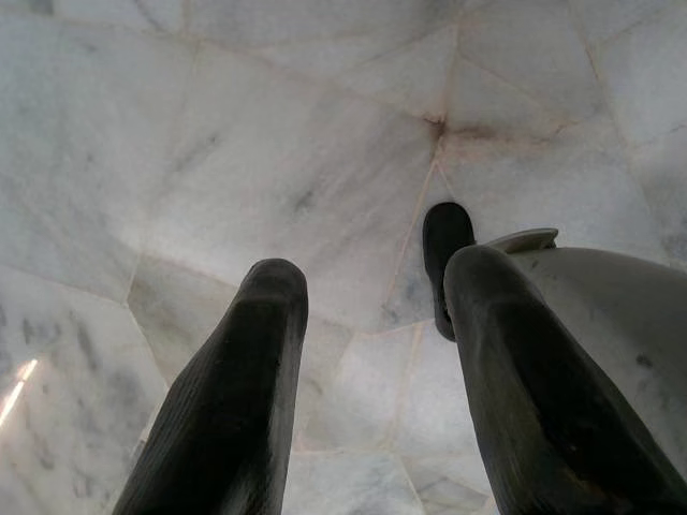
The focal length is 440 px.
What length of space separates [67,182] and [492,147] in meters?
0.64

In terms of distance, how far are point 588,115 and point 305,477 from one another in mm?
691

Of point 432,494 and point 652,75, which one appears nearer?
point 652,75

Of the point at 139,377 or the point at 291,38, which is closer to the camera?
the point at 291,38

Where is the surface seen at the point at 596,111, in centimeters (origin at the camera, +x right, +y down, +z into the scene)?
(34.6, -20.4, 60.1)

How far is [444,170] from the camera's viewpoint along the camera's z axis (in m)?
0.62

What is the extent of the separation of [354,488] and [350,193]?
18.39 inches

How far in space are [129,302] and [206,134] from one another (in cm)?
29.1

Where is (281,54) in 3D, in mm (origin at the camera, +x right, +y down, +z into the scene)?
(-93, -290, 618)

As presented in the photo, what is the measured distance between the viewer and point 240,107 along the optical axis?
0.63m

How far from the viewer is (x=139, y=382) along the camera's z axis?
0.71 meters

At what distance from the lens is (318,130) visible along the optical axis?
629mm

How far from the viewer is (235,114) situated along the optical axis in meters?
0.64

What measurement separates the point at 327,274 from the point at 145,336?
313mm

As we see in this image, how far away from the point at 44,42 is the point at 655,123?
2.913 feet

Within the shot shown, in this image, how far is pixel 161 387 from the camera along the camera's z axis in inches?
27.70

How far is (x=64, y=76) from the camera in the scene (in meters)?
0.65

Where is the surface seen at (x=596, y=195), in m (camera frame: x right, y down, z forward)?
(0.353, -0.088, 0.614)

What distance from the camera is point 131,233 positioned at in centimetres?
67.3

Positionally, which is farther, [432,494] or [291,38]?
[432,494]

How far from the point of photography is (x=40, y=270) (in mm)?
693
